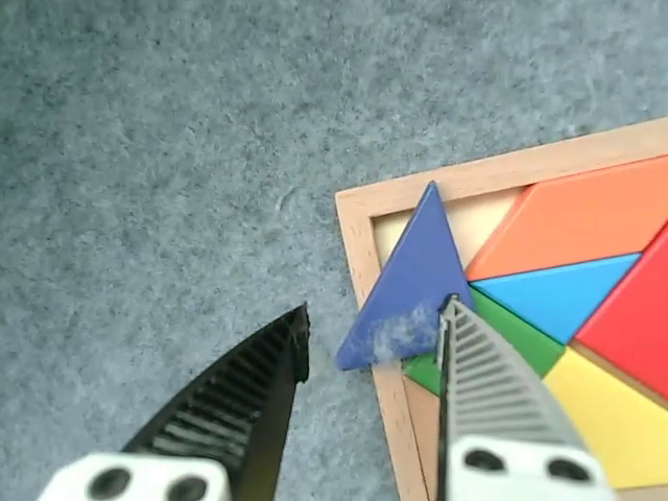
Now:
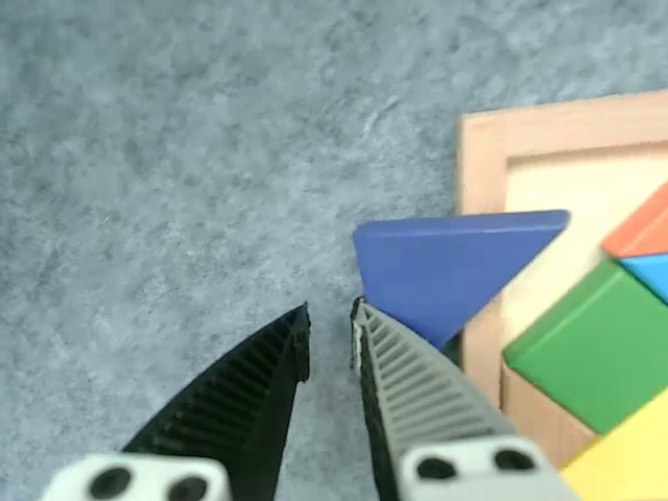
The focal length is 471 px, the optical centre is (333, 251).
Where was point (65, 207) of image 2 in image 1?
[82, 280]
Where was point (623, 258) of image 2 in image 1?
[473, 282]
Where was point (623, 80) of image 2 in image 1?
[448, 159]
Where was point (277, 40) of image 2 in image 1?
[212, 156]
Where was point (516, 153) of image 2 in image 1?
[377, 213]
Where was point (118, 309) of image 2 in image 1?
[120, 353]
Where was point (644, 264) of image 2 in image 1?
[489, 285]
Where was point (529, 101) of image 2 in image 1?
[387, 178]
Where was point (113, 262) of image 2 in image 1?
[116, 317]
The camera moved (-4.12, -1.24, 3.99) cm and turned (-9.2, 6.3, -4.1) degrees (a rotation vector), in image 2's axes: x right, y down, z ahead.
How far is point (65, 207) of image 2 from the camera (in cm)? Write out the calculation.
Match in image 1: (82, 280)
Lens distortion: small
Corrected for the turn = (82, 280) rotated by (9.2, -6.3, 4.1) degrees = (10, 182)
Disparity in x = 10 - 65 = -55 px
Pixels from centre = 10 - 333 = -323 px
Depth = (focal length · move right - pixels from centre · move ahead) / disparity = (471 · (-4.12) - (-323) · 3.99) / (-55) = (-1940.52 - (-1288.77)) / (-55) = -651.75 / (-55) = 11.8 cm
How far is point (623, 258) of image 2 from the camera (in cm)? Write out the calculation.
Match in image 1: (473, 282)
Lens distortion: small
Corrected for the turn = (473, 282) rotated by (9.2, -6.3, 4.1) degrees = (418, 214)
Disparity in x = 418 - 623 = -205 px
Pixels from centre = 418 - 333 = 85 px
Depth = (focal length · move right - pixels from centre · move ahead) / disparity = (471 · (-4.12) - 85 · 3.99) / (-205) = (-1940.52 - 339.15) / (-205) = -2279.67 / (-205) = 11.1 cm
